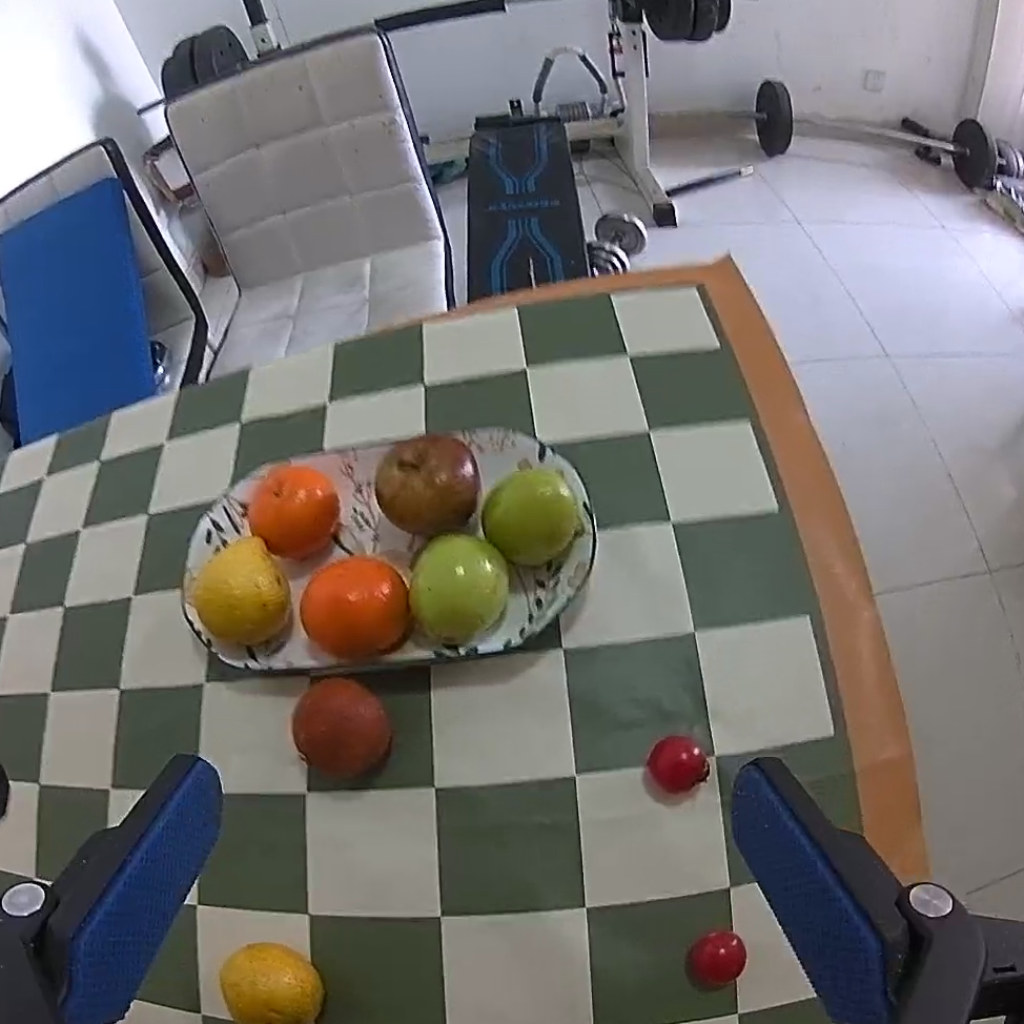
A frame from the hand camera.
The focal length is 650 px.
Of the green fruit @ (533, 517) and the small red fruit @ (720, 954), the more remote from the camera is the green fruit.
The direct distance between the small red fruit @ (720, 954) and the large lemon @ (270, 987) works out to 22.9 cm.
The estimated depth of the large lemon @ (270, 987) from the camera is 27.3 cm.
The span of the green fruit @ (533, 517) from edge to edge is 5.2 cm.
